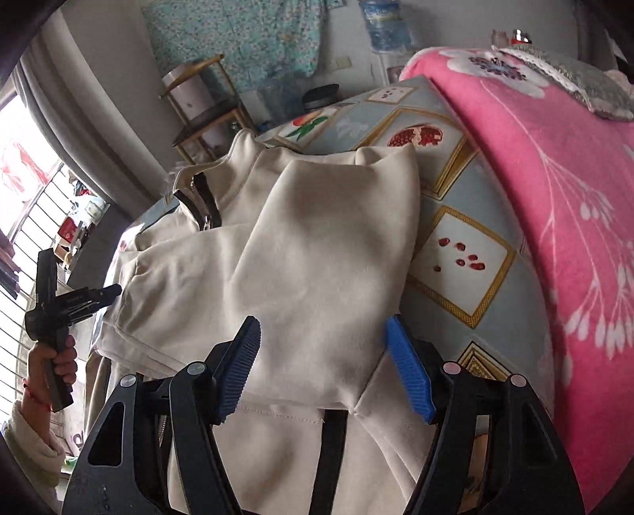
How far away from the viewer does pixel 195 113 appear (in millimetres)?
1264

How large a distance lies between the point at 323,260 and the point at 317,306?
0.03 metres

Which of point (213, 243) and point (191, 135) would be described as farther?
point (191, 135)

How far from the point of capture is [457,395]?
0.196 ft

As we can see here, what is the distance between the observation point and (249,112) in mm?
1469

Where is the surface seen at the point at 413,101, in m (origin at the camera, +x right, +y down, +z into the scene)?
(0.118, -0.209, 0.257)

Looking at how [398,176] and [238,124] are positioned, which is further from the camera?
[238,124]

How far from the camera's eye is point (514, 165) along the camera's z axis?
0.15m

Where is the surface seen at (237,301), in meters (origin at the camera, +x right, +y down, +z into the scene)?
(-0.062, 0.030, 0.166)

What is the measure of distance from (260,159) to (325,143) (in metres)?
0.08

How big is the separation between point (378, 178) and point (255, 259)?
115 mm

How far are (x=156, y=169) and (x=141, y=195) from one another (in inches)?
8.13

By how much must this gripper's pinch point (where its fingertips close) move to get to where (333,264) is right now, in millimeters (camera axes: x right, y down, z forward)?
(5, -33, 23)

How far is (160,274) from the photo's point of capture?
260 mm

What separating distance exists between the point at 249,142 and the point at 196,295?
0.631ft

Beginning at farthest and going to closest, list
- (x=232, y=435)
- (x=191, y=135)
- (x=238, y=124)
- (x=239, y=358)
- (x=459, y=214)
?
(x=238, y=124) → (x=191, y=135) → (x=459, y=214) → (x=232, y=435) → (x=239, y=358)

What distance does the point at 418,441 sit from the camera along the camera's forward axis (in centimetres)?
8.4

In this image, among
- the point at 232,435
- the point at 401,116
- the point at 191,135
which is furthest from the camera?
the point at 191,135

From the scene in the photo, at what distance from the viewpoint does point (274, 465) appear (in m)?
0.11

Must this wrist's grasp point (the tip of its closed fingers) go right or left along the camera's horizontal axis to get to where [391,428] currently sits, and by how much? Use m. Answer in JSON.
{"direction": "right", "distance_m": 0.031}

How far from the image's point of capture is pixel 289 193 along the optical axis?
17.9 cm

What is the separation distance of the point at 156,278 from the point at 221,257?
0.384 feet

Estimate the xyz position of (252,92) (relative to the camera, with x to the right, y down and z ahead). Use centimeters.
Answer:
(-50.6, -118.5, 137.7)

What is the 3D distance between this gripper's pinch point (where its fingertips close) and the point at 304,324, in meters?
0.02

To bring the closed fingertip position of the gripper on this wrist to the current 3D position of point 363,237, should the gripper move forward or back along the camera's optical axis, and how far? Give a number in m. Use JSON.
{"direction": "forward", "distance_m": 0.029}

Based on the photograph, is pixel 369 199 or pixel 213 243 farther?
pixel 213 243

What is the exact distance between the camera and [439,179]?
0.18 m
